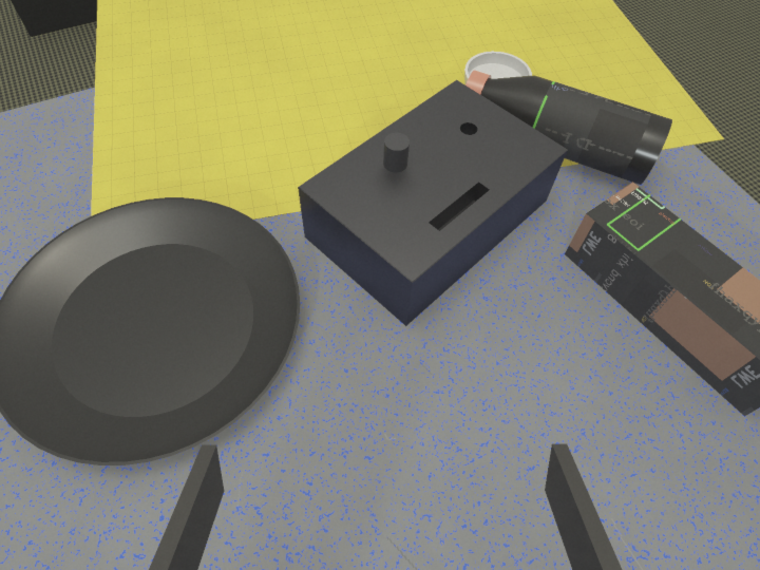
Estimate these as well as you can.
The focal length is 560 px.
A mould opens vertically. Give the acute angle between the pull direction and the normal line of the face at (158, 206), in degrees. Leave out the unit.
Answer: 29
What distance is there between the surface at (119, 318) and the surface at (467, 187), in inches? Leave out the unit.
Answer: 9.0
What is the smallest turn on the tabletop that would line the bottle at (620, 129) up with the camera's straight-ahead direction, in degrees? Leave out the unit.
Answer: 66
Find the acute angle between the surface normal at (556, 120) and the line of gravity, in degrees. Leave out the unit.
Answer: 54
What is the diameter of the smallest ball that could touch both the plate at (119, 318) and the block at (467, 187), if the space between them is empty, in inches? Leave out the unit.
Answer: 0.8
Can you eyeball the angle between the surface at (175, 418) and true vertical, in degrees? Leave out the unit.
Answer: 69
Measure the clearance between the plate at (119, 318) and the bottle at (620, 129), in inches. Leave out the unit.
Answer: 7.2
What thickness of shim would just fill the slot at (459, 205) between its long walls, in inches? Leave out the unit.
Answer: 0.4
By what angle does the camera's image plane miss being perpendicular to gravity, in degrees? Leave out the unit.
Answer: 32
